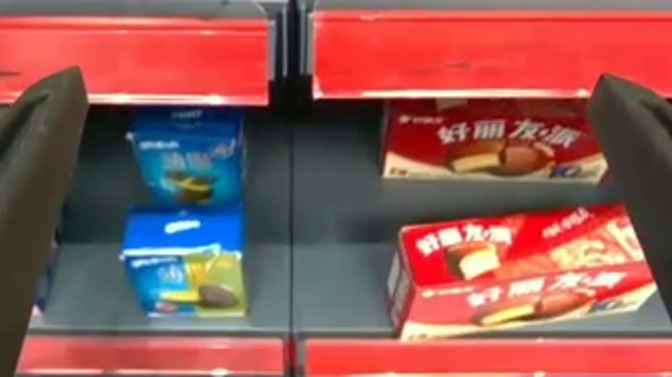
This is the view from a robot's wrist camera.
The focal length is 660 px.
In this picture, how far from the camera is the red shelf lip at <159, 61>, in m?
0.292m

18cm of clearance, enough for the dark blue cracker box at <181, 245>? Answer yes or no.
Yes

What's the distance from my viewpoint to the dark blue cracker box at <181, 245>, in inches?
20.8in

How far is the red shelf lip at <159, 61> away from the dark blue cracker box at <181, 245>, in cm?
27.1cm

